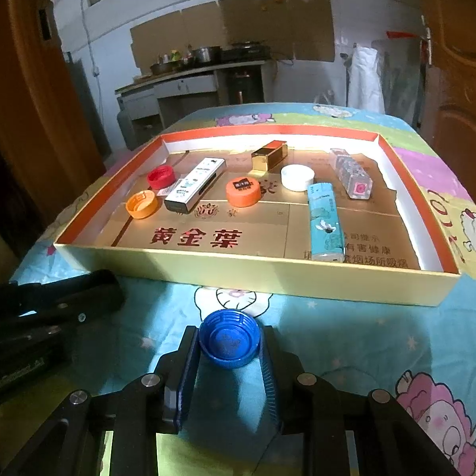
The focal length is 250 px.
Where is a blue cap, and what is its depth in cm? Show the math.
Location: (230, 335)
Endpoints: (229, 309), (229, 368)
Apparent size = 368 − 309 = 59 px
Actual size ≈ 3.1 cm
Distance = focal length × actual size / apparent size = 250 × 3.1 / 59 = 13.1 cm
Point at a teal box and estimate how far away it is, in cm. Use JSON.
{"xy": [326, 242], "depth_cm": 15.0}
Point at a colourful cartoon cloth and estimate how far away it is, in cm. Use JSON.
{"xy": [240, 464], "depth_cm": 8.8}
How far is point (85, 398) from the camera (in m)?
0.060
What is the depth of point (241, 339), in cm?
12.3
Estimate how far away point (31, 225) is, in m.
0.245
